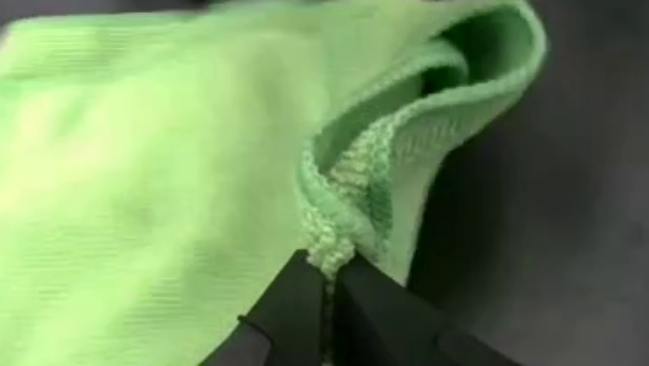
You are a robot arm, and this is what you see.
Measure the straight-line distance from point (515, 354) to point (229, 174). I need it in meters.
0.095 m
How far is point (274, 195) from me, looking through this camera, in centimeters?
17.5 cm
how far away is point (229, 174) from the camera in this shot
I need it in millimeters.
178 mm
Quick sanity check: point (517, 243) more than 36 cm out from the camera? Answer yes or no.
no
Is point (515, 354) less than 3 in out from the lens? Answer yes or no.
no
